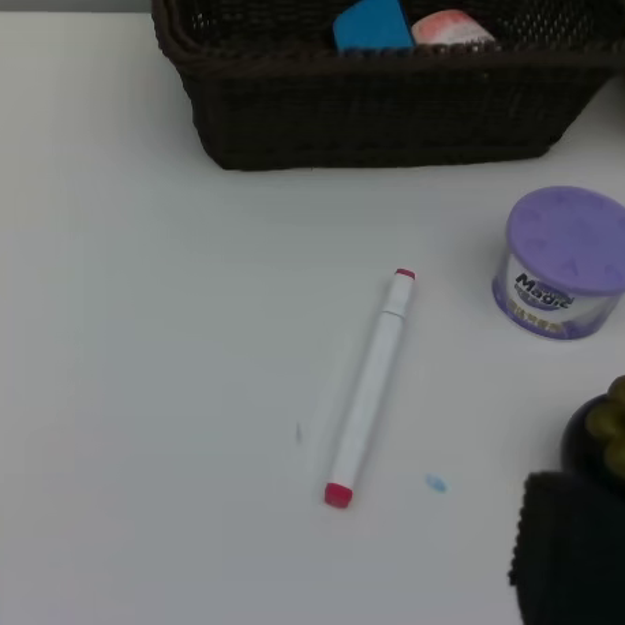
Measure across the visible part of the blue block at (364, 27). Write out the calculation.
Real span ≈ 5.1 cm
Edge pixels: (335, 37), (403, 15)
Span in pixels = √((403 − 335)² + (37 − 15)²) = 71 px
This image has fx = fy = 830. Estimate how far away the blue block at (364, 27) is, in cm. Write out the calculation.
Distance from the camera = focal length × real span / span in pixels = 830 × 5.1 / 71 = 59.6 cm
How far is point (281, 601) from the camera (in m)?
0.39
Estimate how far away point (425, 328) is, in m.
0.49
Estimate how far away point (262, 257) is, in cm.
52.7
